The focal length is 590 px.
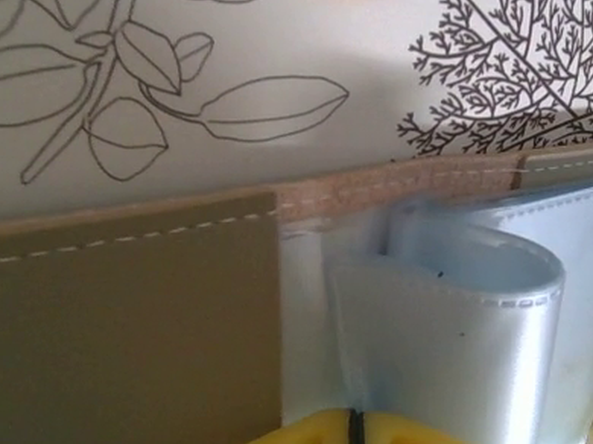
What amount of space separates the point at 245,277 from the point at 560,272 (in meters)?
0.045

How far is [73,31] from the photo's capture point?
6.4 centimetres

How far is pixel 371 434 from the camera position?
7.9 cm

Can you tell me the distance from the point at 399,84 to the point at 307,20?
0.017m

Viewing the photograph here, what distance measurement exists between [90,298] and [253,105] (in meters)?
0.032

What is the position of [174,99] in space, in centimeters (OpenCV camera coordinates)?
(-1.4, -1.4, 7.1)

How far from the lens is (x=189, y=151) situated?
0.075 meters

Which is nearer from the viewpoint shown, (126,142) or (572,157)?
(126,142)

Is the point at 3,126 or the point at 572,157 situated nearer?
the point at 3,126

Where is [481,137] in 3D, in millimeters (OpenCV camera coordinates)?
(30, -14, 95)

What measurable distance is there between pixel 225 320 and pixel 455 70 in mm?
50

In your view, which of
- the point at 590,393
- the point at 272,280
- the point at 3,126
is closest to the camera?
the point at 3,126

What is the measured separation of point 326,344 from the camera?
0.306 ft

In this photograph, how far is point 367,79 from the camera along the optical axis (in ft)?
0.267

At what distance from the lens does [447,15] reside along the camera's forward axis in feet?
0.271

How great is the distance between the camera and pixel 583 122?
0.104 m

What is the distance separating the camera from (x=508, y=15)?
0.087m

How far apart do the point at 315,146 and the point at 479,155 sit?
2.9 cm

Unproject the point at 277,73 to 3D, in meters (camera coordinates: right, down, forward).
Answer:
(-0.002, -0.019, 0.075)

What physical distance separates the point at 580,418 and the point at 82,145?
119mm

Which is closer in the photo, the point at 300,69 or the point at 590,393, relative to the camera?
the point at 300,69

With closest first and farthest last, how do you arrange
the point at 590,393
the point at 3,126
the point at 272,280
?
the point at 3,126 < the point at 272,280 < the point at 590,393

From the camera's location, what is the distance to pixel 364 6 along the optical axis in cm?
7.7
